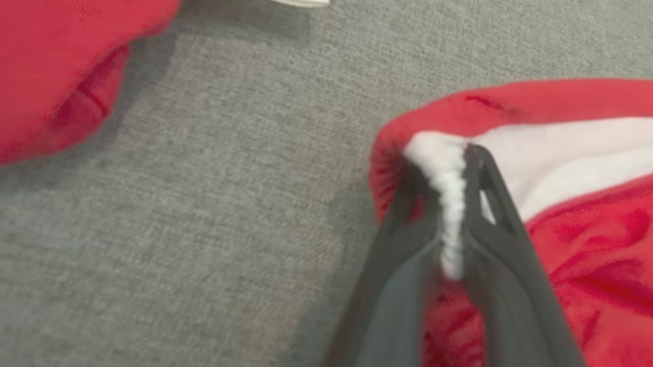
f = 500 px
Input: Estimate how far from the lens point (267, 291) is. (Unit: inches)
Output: Maybe 4.2 inches.
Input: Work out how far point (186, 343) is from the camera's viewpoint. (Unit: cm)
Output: Somewhere near 10.2 centimeters.
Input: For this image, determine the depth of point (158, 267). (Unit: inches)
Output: Roughly 4.1 inches from the viewpoint.
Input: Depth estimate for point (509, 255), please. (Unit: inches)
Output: Maybe 2.9 inches.
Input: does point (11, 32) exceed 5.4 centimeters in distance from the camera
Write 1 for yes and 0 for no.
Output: 1
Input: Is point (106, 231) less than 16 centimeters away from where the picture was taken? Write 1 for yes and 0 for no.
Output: 1
